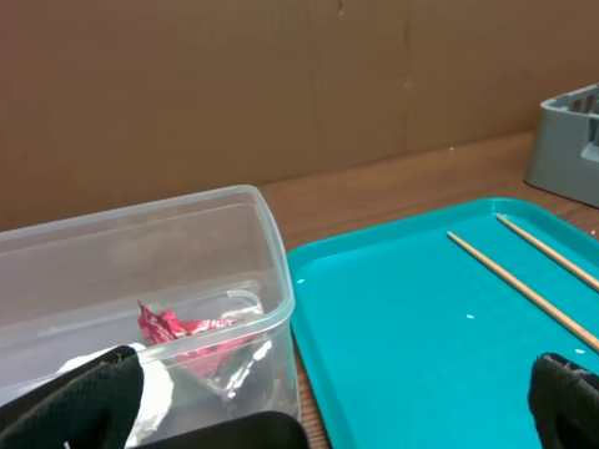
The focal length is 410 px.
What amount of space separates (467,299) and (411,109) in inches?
14.61

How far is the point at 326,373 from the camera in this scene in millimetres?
302

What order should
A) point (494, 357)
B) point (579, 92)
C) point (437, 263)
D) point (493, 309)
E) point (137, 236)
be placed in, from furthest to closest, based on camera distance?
point (579, 92)
point (437, 263)
point (137, 236)
point (493, 309)
point (494, 357)

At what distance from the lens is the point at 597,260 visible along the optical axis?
35.8 centimetres

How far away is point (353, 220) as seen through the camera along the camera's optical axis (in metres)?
0.498

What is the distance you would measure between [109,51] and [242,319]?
14.46 inches

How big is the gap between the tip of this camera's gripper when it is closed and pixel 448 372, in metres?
0.227

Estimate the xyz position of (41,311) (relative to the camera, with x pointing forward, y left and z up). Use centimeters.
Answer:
(37.6, 22.6, -7.7)

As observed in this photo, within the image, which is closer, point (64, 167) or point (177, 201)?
point (177, 201)

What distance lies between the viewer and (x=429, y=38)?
0.577m

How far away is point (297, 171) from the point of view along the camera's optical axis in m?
0.626

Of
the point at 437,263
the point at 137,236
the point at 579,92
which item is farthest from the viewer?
the point at 579,92

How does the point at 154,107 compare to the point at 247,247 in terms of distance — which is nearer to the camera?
the point at 247,247

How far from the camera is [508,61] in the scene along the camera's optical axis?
0.622 meters

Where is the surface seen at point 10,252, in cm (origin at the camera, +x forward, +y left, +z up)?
(34.3, 23.0, -2.3)

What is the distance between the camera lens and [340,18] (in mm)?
540

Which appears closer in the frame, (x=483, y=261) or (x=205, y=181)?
(x=483, y=261)

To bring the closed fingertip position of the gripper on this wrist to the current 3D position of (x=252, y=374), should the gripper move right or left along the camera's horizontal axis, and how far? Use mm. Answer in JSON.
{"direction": "left", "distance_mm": 38}

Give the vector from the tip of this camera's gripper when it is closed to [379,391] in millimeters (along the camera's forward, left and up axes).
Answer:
(187, -49, -84)

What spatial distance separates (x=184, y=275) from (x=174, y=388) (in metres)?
0.141

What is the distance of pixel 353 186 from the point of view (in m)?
0.580

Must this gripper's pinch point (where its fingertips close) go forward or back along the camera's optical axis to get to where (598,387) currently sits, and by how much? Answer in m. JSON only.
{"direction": "back", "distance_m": 0.026}

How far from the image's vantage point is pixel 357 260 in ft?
1.370

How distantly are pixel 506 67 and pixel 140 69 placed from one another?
1.783 ft

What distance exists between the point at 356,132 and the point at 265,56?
0.173 metres

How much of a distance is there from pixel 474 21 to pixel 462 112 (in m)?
0.135

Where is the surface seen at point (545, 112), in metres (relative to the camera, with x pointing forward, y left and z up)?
(0.478, -0.308, 0.140)
